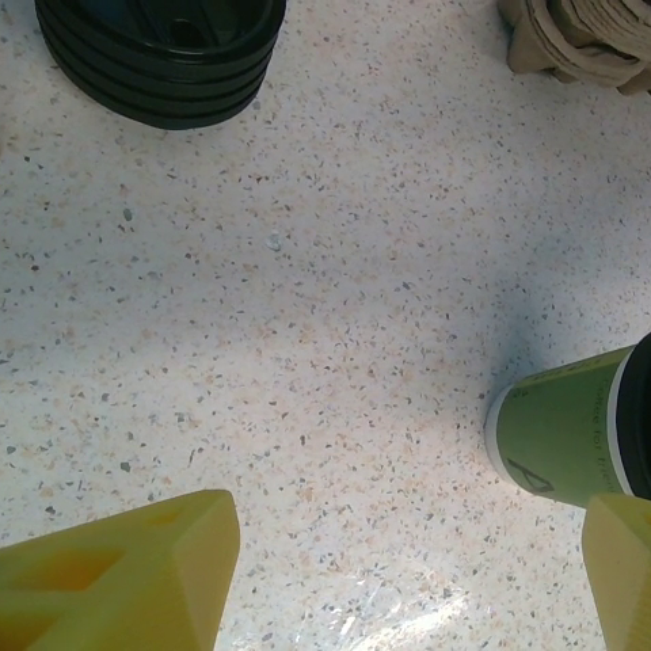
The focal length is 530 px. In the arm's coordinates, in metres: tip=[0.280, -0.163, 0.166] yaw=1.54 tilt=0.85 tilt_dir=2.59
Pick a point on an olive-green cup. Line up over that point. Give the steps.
Olive-green cup: at (573, 437)
Where the gripper would land: (232, 478)
Gap right in the image ≈ 0.122 m
Gap up in the image ≈ 0.018 m
Image right, in the arm's axes = (cos(yaw), sin(yaw)) = (cos(1.54), sin(1.54)) = (0.031, 1.000)
Image up, in the arm's axes = (-sin(yaw), cos(yaw)) = (-1.000, 0.031)
Move = gap right × image right + gap up × image up = 0.122 × (0.031, 1.000) + 0.018 × (-1.000, 0.031) = (-0.014, 0.123) m
Goal = tip + move = (0.280, -0.163) + (-0.014, 0.123) = (0.266, -0.040) m
Length of the move = √((-0.014)² + 0.123²) = 0.124 m
Lined up before moving (within 0.02 m)? 0.124 ≥ 0.02, so no
